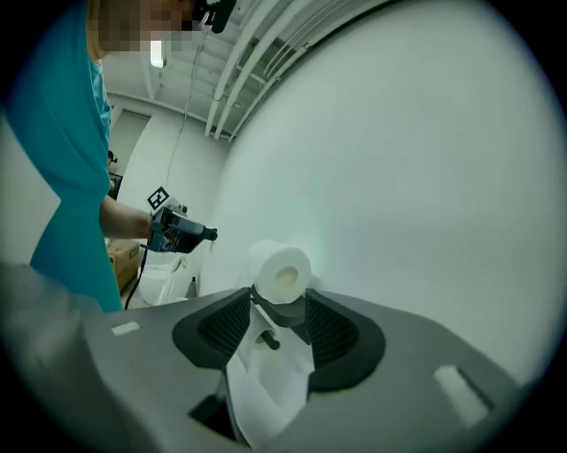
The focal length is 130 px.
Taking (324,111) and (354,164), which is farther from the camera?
(324,111)

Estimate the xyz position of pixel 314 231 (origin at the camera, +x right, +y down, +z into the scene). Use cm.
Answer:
(6.9, 1.7, 27.1)

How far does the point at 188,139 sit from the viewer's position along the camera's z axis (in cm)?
166.1

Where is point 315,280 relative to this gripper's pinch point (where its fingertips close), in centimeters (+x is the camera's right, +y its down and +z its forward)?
(7.2, 5.6, 13.3)

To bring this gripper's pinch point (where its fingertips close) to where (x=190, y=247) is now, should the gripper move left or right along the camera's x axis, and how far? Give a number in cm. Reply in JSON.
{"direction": "left", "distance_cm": 24.6}

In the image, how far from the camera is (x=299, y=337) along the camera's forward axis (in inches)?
8.93

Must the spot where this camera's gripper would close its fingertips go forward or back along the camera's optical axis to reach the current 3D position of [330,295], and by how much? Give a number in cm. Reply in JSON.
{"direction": "back", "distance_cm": 2.5}

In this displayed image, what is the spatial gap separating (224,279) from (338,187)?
70.9 centimetres

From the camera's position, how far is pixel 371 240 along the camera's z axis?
17.8cm

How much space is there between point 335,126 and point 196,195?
81.84 inches

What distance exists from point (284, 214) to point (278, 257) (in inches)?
7.65

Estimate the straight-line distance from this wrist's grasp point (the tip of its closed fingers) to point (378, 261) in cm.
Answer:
15.5

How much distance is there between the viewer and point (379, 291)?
0.149 metres

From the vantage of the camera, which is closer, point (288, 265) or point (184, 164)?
point (288, 265)

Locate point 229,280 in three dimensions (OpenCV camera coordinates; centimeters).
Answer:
(-26.2, 28.7, 60.7)

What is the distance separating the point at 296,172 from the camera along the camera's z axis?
1.219 ft

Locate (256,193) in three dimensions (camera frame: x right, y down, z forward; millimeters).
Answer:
(-111, -131, 567)

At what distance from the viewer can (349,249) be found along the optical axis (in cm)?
20.3

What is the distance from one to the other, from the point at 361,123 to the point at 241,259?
0.595 meters

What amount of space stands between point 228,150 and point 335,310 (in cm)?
253.8

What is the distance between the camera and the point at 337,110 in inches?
11.38

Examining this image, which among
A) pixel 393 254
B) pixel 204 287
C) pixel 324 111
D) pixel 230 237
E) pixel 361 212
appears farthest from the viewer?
pixel 204 287

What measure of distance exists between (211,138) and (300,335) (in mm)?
2632

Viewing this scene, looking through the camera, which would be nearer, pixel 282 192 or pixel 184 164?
pixel 282 192

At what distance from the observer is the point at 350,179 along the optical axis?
22.9 centimetres

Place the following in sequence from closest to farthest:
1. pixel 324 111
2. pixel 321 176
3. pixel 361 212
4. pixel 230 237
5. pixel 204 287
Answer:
pixel 361 212 → pixel 321 176 → pixel 324 111 → pixel 230 237 → pixel 204 287

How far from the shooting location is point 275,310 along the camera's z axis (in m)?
0.173
